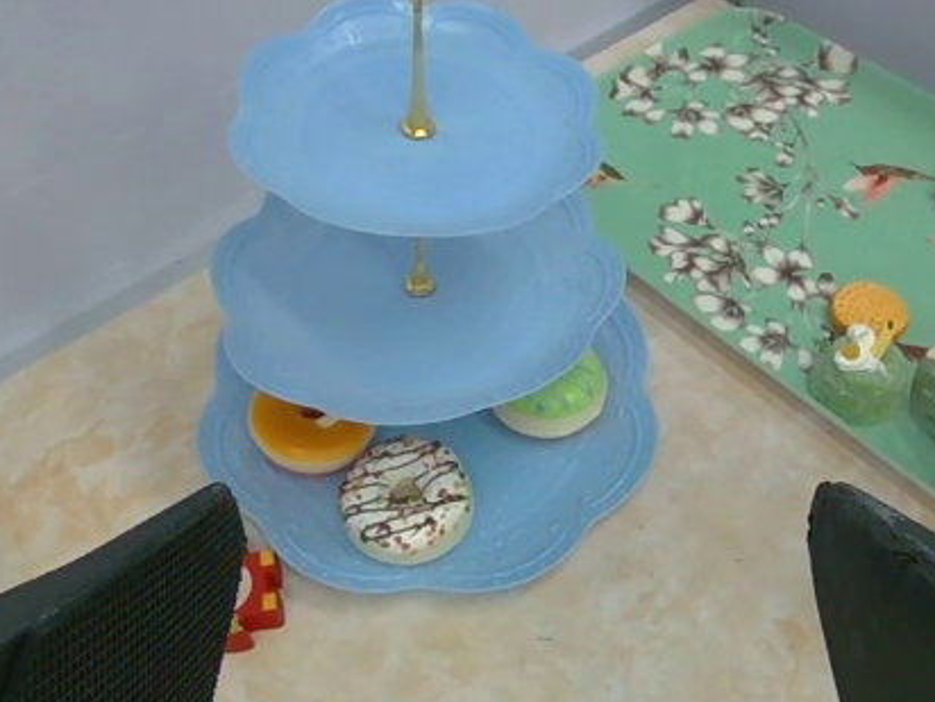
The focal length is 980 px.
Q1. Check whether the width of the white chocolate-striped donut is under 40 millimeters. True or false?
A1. false

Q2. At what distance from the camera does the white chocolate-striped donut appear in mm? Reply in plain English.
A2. Relative to the camera, the white chocolate-striped donut sits at a depth of 506 millimeters.

